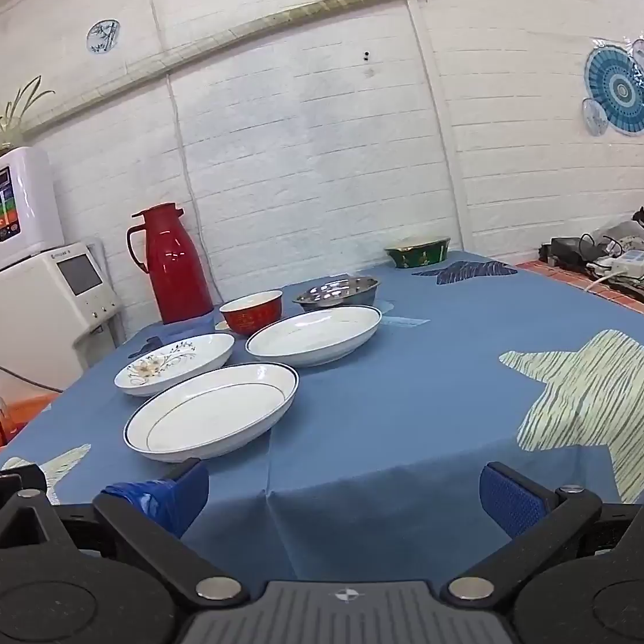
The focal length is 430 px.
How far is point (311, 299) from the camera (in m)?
0.72
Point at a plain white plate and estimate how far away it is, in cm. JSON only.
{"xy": [205, 417], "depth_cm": 41.6}
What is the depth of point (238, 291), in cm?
111.1
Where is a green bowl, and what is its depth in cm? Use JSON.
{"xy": [411, 256], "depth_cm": 96.7}
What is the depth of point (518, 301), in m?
0.57
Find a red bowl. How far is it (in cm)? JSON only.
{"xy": [250, 313], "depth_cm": 65.8}
